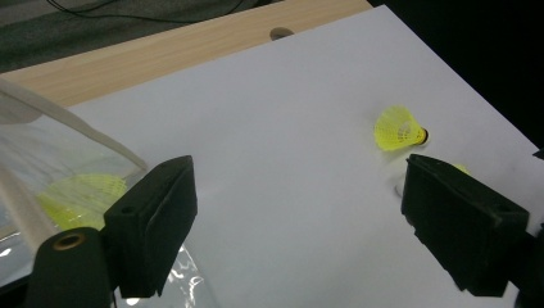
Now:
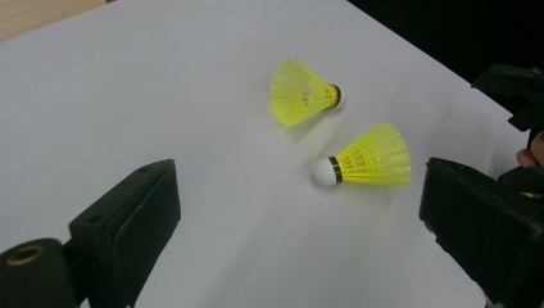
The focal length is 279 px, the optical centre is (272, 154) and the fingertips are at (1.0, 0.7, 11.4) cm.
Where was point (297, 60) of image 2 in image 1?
[403, 107]
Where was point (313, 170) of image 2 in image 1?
[397, 183]
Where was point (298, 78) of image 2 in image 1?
[398, 119]
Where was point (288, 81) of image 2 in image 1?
[390, 119]
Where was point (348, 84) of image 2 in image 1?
[433, 129]
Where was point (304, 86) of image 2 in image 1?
[401, 125]
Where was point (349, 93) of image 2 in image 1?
[434, 136]
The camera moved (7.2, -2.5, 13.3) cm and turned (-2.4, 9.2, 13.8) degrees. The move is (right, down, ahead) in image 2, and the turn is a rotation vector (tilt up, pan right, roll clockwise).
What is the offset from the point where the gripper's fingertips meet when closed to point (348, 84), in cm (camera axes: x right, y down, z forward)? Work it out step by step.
Match in image 1: (433, 129)
Lens distortion: small, but there's too little parallax to triangulate reliably
Depth by eye ≈ 34.6 cm
Right of the camera = (x − centre x) × depth ÷ focal length = (348 − 272) × 34.6 ÷ 279 = 9.4 cm
Down from the camera = (y − centre y) × depth ÷ focal length = (84 − 154) × 34.6 ÷ 279 = -8.7 cm
Offset = (right, down, depth) − fingertips = (9.4, -8.7, 34.6) − (1.0, 0.7, 11.4) = (8.4, -9.4, 23.2) cm
Would closing now pinch that exact spot? no
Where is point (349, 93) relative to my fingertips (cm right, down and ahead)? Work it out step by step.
Match in image 1: (434, 136)
Lens distortion: small
With the camera's turn undone = (434, 136) rotated by (2.4, -9.2, -13.8) degrees = (370, 96)
Shift in x = 370 − 349 = 21 px
Pixels from centre = 370 − 272 = 98 px
Depth = (focal length × move right − pixels from centre × move ahead) ÷ shift = (279 × 7.2 − 98 × 13.3) ÷ 21 = (2008.8 − 1303.4) ÷ 21 = 705.4 ÷ 21 = 33.6 cm
Right of the camera = (x − centre x) × depth ÷ focal length = (349 − 272) × 33.6 ÷ 279 = 9.3 cm
Down from the camera = (y − centre y) × depth ÷ focal length = (93 − 154) × 33.6 ÷ 279 = -7.3 cm
Offset = (right, down, depth) − fingertips = (9.3, -7.3, 33.6) − (1.0, 0.7, 11.4) = (8.3, -8.0, 22.2) cm
Would closing now pinch that exact spot? no
